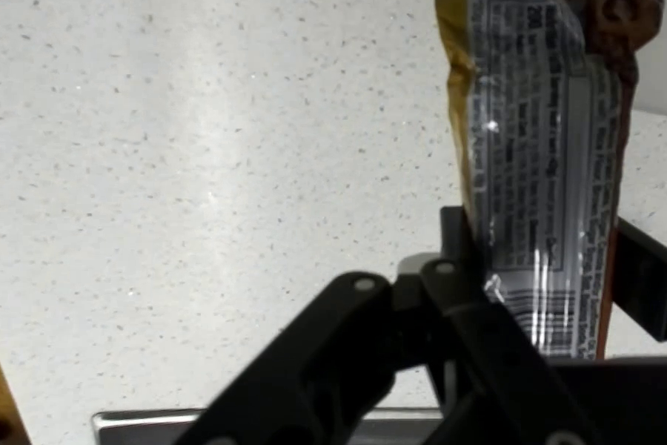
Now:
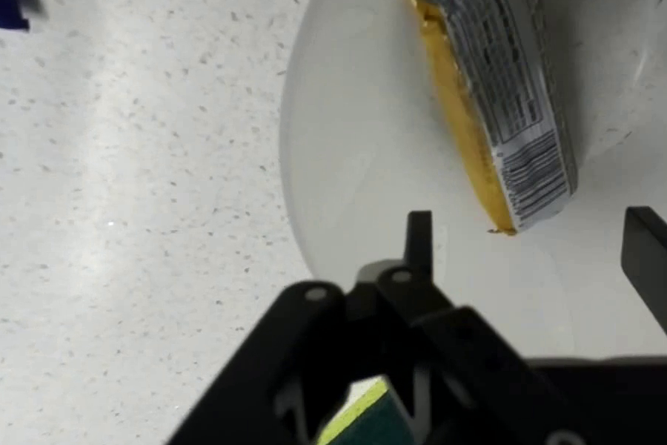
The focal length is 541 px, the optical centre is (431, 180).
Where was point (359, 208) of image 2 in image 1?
hidden
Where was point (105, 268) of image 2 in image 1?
[255, 128]
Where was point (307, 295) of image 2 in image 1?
on the gripper
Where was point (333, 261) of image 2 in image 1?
hidden
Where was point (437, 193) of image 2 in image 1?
out of view
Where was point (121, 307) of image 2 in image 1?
[275, 169]
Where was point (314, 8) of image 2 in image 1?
out of view
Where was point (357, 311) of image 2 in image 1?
on the gripper
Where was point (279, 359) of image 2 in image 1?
on the gripper
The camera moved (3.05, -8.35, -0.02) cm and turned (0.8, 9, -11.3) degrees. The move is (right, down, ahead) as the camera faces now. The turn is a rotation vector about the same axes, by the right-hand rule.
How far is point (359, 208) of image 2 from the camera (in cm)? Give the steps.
Match in image 1: hidden, so can't triangulate
Estimated depth ≈ 25.0 cm
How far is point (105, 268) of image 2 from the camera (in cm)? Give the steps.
Match in image 1: (255, 128)
Lens distortion: small
Without the rotation = (255, 128) rotated by (-0.8, -9, 11.3) degrees = (170, 88)
Parallax in y = 88 - 268 = -180 px
Pixels from centre = 88 - 180 = -92 px
Depth = (focal length × move down - pixels from centre × move ahead) / parallax = (541 × (-8.35) - (-92) × (-0.02)) / (-180) = (-4517.35 - 1.84) / (-180) = -4519.19 / (-180) = 25.1 cm
